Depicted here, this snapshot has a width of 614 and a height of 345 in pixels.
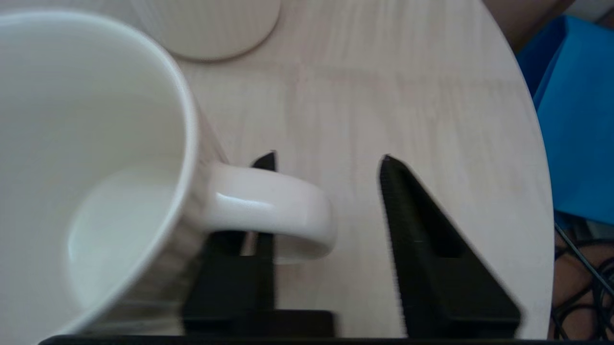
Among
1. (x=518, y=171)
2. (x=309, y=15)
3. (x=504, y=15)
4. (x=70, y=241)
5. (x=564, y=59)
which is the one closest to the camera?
(x=70, y=241)

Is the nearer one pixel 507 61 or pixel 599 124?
pixel 507 61

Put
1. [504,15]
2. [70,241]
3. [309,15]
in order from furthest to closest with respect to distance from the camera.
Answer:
[504,15], [309,15], [70,241]

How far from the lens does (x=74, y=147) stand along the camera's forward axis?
0.117m

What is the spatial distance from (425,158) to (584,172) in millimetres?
356

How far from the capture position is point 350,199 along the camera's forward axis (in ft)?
0.523

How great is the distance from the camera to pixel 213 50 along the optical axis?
0.612ft

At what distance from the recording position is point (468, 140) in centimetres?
17.1

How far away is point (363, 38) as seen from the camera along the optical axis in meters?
0.200

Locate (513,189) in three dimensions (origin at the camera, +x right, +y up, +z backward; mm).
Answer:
(107, -8, -159)

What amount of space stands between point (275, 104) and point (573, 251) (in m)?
0.456

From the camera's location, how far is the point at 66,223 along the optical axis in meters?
0.125

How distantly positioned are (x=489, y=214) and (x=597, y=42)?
14.99 inches

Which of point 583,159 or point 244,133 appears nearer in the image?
point 244,133

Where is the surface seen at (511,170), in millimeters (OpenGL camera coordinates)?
(109, 2, -164)

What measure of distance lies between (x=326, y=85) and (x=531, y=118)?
0.125m

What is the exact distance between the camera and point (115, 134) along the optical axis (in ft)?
0.392

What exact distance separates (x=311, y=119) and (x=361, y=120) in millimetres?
29

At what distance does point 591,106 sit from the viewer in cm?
37.2

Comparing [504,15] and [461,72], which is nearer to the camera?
[461,72]

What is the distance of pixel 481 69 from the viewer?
196 mm

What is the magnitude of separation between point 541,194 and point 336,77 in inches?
5.07

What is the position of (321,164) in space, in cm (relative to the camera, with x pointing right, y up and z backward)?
(0.7, 0.5, -16.7)
